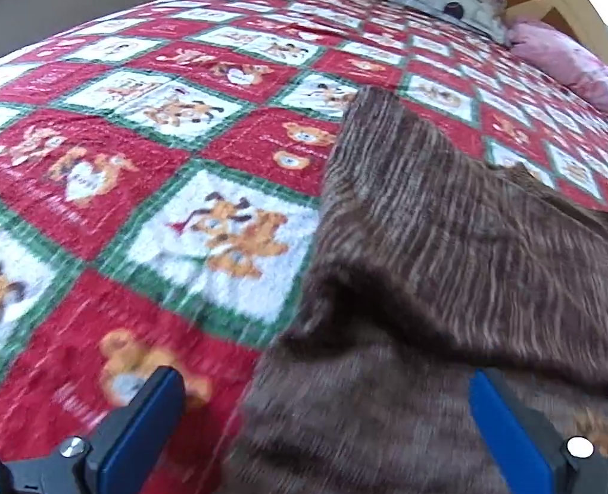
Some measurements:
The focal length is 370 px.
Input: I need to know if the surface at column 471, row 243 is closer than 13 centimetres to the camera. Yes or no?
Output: no
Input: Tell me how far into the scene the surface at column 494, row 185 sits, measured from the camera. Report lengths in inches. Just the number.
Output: 8.5
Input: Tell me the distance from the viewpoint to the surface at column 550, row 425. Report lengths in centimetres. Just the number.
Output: 6.8
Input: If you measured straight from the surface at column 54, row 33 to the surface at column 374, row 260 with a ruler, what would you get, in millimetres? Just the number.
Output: 1463
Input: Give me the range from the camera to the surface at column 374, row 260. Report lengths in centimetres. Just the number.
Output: 12.4
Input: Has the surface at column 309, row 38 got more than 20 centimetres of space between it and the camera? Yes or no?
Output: yes
